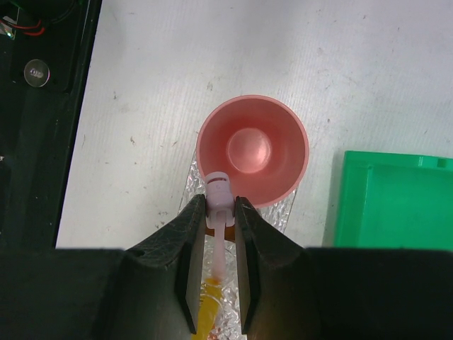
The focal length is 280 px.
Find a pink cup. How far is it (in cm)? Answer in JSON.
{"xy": [253, 139], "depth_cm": 29.5}
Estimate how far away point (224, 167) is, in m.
0.27
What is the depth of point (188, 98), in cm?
30.3
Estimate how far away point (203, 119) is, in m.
0.30
